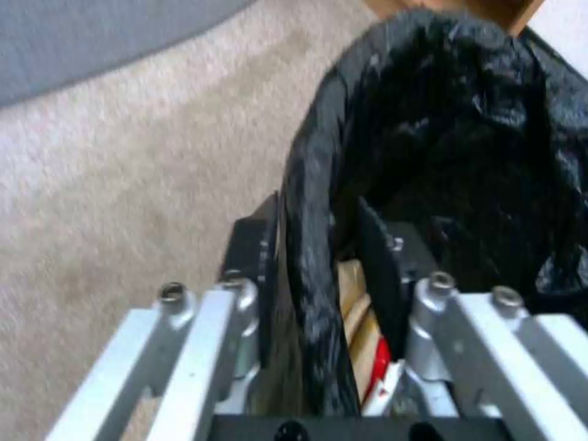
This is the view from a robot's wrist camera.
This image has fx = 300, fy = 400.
- est. distance the trash bin at (442,140) to pixel (279,97) (cm): 35
- further back: the trash bin at (442,140) or pixel (117,308): pixel (117,308)
- point-to-point distance pixel (146,220)–pixel (98,62) (cm): 18
- point-to-point distance pixel (485,116)–pixel (117,308) (cm): 36
